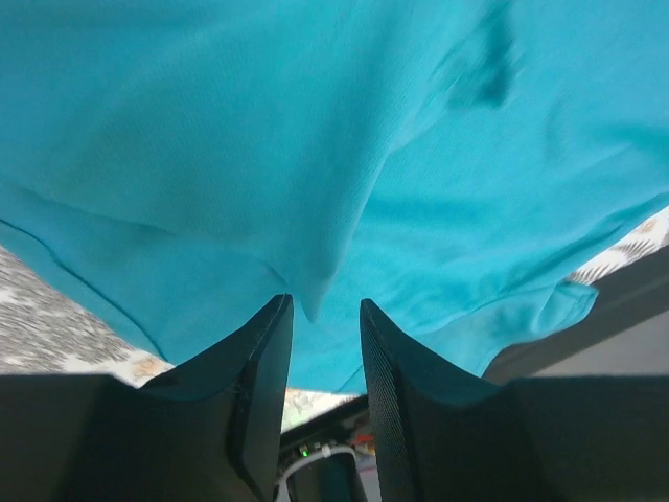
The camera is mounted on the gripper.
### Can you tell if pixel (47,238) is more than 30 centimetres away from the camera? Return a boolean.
False

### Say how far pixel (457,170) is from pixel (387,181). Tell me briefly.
My estimate is 3.5 centimetres.

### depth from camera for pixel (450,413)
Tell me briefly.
Roughly 4.3 centimetres.

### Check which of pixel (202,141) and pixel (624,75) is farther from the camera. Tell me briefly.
I think pixel (624,75).

